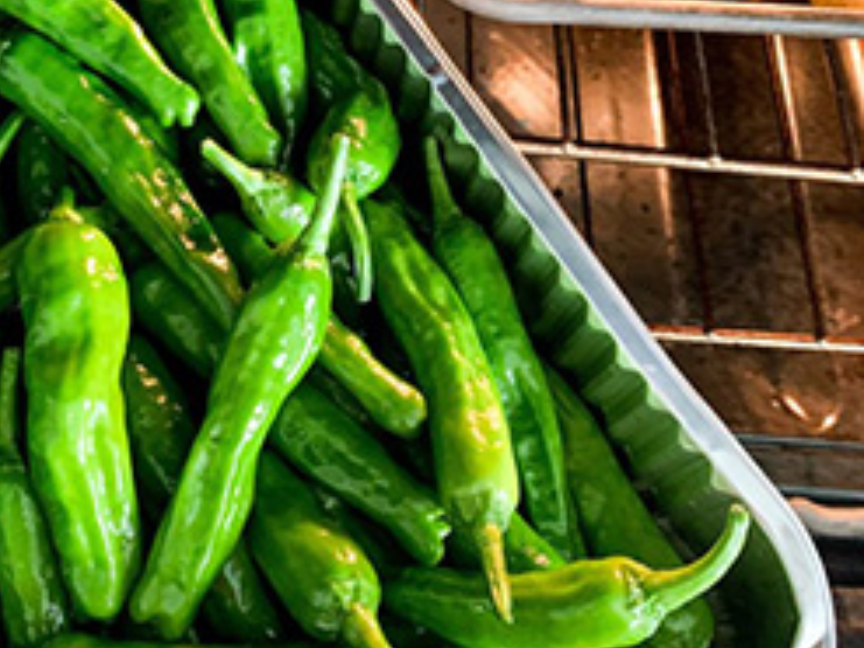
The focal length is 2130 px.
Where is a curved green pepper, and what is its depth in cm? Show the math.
Position in the image: (82, 408)
Edge pixels: (61, 208), (99, 618)
Apparent size = sqrt((99 - 61)^2 + (618 - 208)^2) = 412 px
Real size ≈ 7.8 cm
Distance from the camera = focal length * real size / apparent size = 2130 * 7.8 / 412 = 40.3 cm
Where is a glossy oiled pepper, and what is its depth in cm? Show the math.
Position in the image: (239, 422)
Edge pixels: (159, 628), (348, 145)
Apparent size = sqrt((348 - 159)^2 + (628 - 145)^2) = 519 px
Real size ≈ 9.8 cm
Distance from the camera = focal length * real size / apparent size = 2130 * 9.8 / 519 = 40.2 cm
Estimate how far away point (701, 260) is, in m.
0.570
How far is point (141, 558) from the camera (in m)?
0.404
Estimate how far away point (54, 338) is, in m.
0.410
